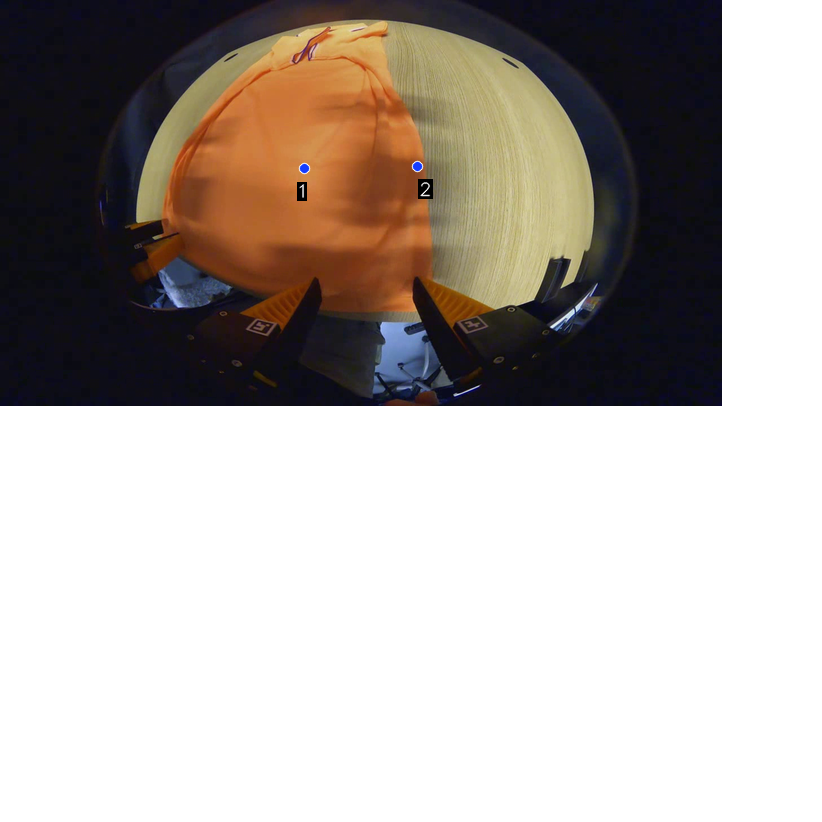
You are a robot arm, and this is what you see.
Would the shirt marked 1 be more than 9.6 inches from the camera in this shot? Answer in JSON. {"estimate": false}
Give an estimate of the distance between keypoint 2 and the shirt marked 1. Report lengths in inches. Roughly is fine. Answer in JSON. {"estimate_in": 4}
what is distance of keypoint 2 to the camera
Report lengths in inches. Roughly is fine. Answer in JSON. {"estimate_in": 6}
